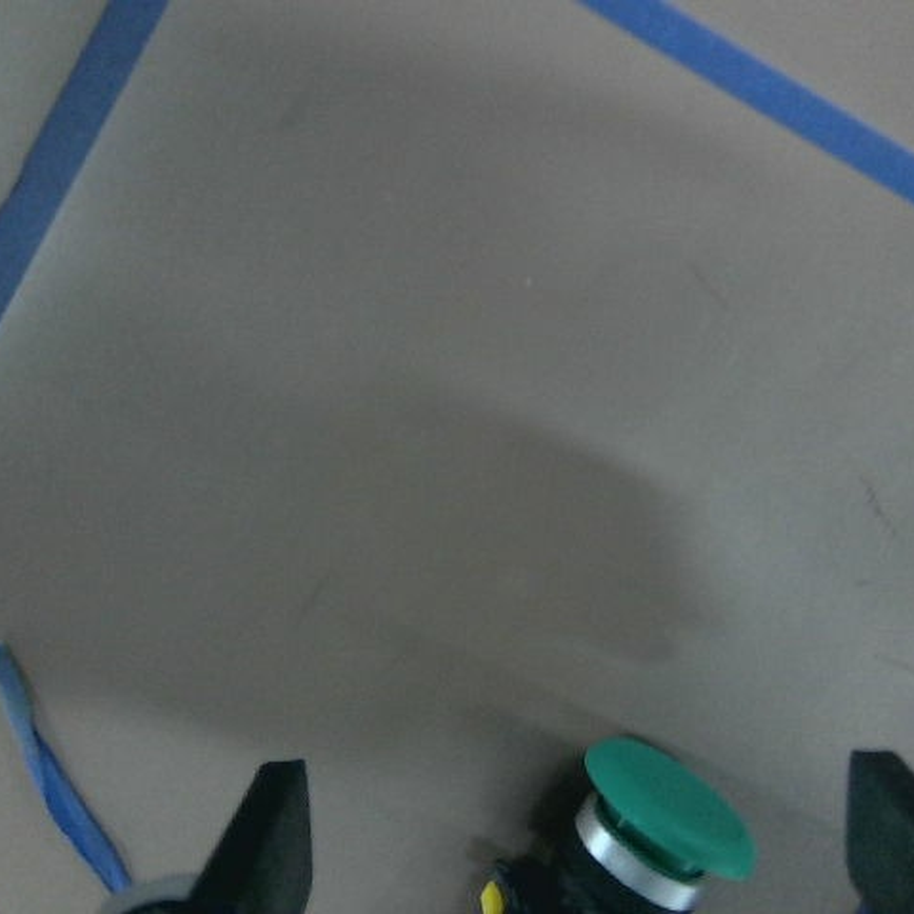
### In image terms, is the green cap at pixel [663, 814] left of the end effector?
No

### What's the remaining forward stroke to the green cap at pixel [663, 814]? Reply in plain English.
In the gripper's forward direction, the gap from the tips to the green cap at pixel [663, 814] measures 0.7 cm.

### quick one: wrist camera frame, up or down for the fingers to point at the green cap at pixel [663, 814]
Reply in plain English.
To aim directly at the green cap at pixel [663, 814], the end effector must shift, in its own camera frame, down.

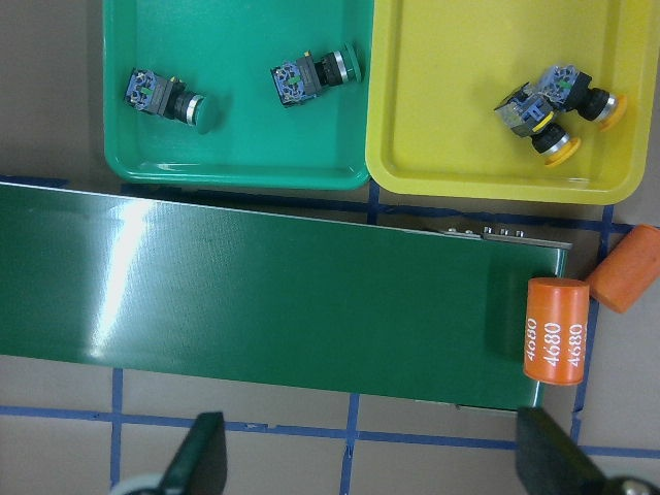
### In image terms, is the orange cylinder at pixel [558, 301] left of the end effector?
No

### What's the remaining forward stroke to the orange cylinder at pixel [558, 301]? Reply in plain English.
In the gripper's forward direction, the gap from the tips to the orange cylinder at pixel [558, 301] measures 22.9 cm.

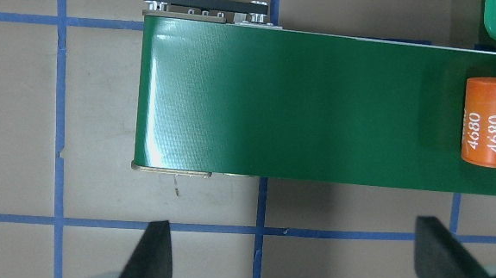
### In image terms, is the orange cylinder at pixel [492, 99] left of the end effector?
No

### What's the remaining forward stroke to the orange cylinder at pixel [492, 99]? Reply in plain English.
In the gripper's forward direction, the gap from the tips to the orange cylinder at pixel [492, 99] measures 22.0 cm.

